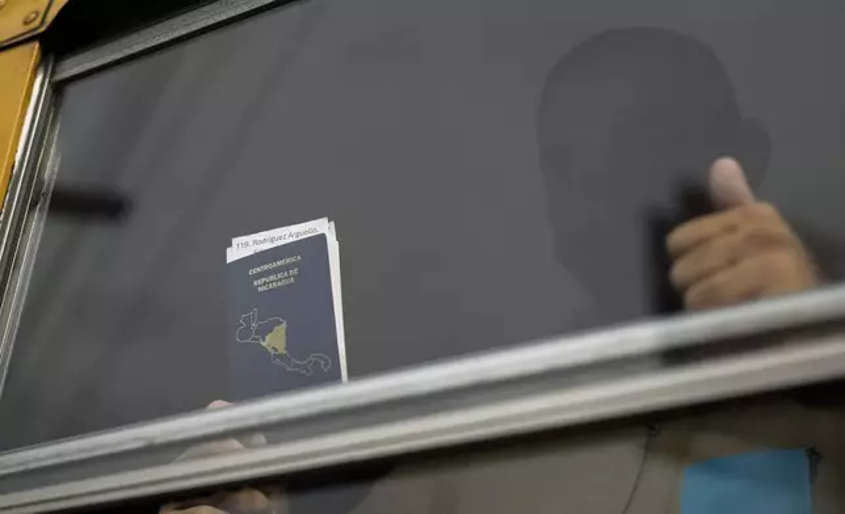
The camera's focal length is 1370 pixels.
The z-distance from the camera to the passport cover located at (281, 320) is 107.0 centimetres.
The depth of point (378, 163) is 113.5 centimetres.
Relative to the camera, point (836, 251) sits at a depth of 88.5 centimetres.
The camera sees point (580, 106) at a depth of 105.8 centimetres.
